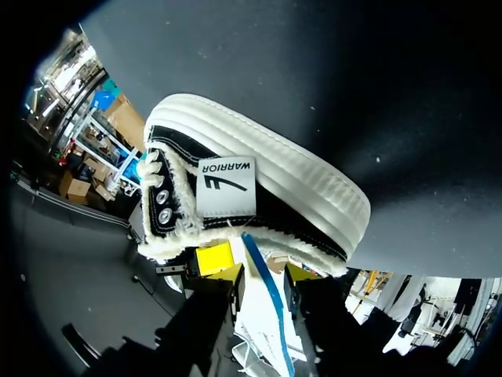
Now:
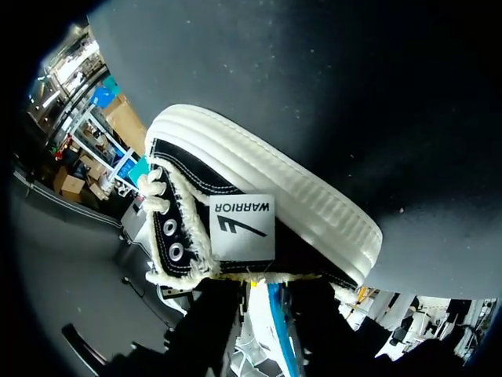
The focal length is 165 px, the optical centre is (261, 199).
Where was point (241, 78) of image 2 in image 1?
[218, 61]
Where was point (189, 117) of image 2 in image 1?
[181, 103]
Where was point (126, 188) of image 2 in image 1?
[132, 187]
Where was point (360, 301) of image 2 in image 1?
[368, 292]
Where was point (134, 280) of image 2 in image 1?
[143, 277]
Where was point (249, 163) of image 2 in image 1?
[233, 136]
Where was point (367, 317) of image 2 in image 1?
[375, 308]
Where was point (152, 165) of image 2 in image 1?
[150, 149]
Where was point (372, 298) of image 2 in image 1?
[381, 288]
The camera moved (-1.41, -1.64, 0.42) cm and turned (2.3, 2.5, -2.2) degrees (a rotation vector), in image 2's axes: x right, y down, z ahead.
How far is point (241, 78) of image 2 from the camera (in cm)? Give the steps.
Same point in image 1: (218, 61)
Lens distortion: too large to triangulate
Estimated depth ≈ 6.2 cm
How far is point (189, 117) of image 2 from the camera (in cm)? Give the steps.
Same point in image 1: (181, 103)
Lens distortion: too large to triangulate
Estimated depth ≈ 10.7 cm
